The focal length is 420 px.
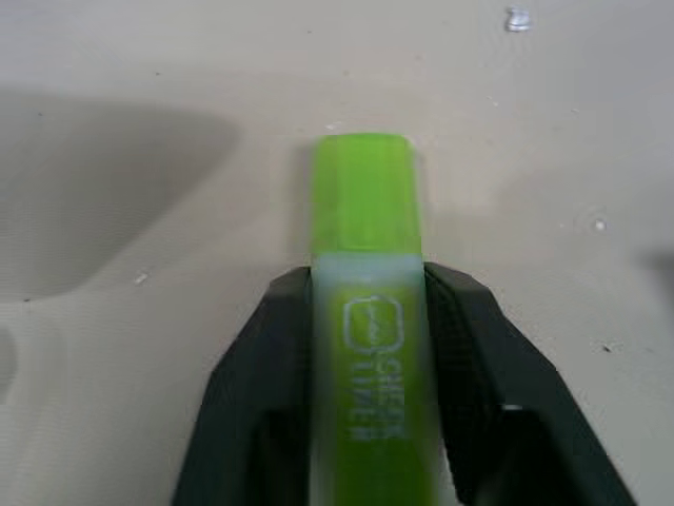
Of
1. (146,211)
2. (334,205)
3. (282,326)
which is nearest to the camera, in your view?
(282,326)

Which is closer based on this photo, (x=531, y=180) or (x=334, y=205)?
(x=334, y=205)

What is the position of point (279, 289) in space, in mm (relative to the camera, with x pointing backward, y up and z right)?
(-82, -8, -10)

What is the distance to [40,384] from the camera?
0.099 metres

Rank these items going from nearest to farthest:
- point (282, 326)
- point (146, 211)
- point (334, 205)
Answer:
point (282, 326)
point (334, 205)
point (146, 211)

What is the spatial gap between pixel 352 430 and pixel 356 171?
56mm

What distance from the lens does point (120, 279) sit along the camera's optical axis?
4.44 inches

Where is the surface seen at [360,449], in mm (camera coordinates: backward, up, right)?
(-72, -35, 5)

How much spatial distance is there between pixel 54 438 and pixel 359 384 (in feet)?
0.244

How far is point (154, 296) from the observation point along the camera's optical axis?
111mm

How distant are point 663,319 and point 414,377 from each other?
0.249ft

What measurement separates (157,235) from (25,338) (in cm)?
4.0

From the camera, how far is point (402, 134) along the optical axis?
128mm

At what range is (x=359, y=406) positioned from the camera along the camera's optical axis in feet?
0.243

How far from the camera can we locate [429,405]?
0.075m

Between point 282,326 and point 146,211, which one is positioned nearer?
point 282,326

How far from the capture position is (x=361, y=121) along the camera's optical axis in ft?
0.429

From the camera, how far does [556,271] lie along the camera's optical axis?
111 mm

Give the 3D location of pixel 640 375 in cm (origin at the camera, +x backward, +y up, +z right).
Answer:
(-9.9, -3.0, 7.4)

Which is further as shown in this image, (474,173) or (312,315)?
(474,173)

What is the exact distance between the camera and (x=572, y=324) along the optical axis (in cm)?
10.5

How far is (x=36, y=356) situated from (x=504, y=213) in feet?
0.423
